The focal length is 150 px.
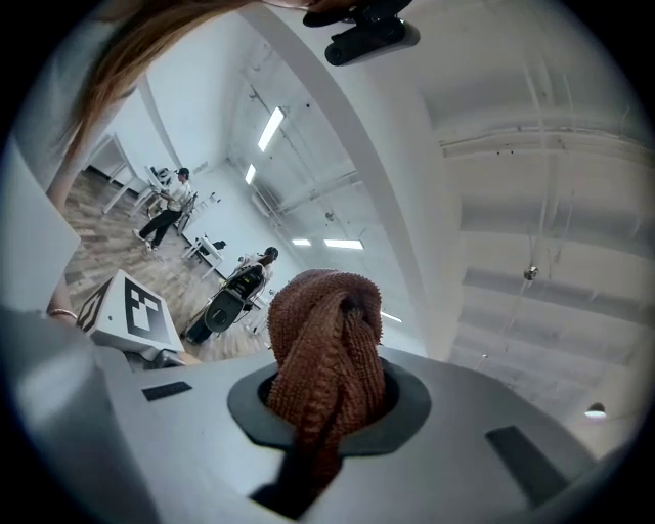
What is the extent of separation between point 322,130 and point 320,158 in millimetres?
632

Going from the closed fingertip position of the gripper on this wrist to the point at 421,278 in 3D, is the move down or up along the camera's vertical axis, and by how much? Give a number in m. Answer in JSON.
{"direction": "down", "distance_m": 0.106}

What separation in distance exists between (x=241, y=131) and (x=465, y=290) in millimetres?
7762

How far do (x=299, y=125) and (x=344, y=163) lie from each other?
128.7 centimetres

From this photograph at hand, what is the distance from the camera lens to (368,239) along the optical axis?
4.259 meters

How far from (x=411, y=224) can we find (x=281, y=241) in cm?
647.2

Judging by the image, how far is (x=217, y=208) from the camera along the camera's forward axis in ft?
17.161

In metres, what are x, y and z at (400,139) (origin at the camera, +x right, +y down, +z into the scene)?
(0.552, -0.998, 0.990)

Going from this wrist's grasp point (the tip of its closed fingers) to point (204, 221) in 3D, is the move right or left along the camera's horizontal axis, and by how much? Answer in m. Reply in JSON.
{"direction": "left", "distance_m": 5.046}

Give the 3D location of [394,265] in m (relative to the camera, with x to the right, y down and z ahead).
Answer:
(1.803, 0.058, 4.289)

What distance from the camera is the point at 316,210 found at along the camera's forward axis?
4762 millimetres

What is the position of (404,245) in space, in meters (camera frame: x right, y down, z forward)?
(0.652, -0.166, 1.310)

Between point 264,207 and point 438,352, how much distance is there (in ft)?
25.336

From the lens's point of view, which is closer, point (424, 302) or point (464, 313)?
point (424, 302)

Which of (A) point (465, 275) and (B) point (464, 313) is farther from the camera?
(B) point (464, 313)

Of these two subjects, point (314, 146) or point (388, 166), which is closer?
point (388, 166)

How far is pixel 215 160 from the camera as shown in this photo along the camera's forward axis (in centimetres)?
468.2

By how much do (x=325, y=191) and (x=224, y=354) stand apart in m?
3.990

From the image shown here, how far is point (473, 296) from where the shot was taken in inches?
114.34

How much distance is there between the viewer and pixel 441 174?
1.489 meters

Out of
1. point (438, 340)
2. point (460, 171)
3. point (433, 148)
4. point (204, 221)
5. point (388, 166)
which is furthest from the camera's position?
point (204, 221)

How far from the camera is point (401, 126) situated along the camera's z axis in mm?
980

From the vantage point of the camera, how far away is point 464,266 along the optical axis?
8.780 ft

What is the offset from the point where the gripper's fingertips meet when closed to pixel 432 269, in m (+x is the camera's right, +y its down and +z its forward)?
(1.182, 0.018, 1.525)

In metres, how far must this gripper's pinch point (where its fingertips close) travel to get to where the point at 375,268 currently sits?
5.160

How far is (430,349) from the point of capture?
2627 mm

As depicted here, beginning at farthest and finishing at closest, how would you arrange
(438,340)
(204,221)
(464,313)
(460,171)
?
1. (204,221)
2. (464,313)
3. (438,340)
4. (460,171)
